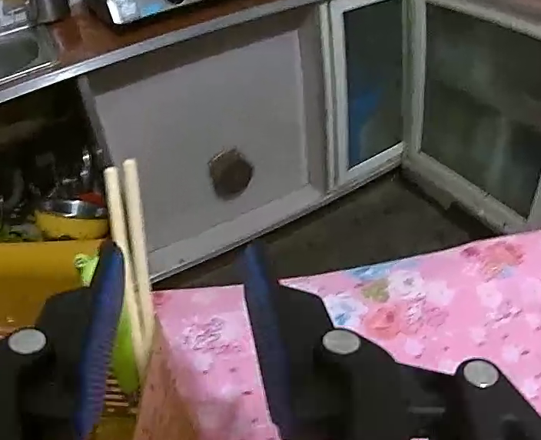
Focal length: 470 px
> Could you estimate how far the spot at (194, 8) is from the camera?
Approximately 97.7 centimetres
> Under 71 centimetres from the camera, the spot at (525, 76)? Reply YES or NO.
NO
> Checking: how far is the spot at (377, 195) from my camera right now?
Approximately 160.3 centimetres
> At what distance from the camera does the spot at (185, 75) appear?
Approximately 103.7 centimetres
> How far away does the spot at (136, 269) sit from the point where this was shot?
Approximately 21.1 centimetres
